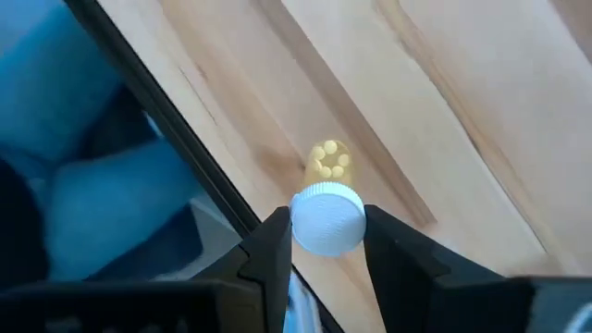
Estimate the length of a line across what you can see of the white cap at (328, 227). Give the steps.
Physical size ≈ 2.6 cm
Endpoints: (328, 182), (328, 255)
Size in pixels = 255 - 182 = 73 px
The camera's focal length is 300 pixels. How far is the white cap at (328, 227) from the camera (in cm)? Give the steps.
Distance from the camera = focal length · physical size / size in pixels = 300 · 2.6 / 73 = 10.7 cm
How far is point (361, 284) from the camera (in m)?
0.189
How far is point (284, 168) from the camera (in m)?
0.181
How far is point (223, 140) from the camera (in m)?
0.189
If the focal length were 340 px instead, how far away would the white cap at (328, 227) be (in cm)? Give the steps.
Distance from the camera = focal length · physical size / size in pixels = 340 · 2.6 / 73 = 12.1 cm
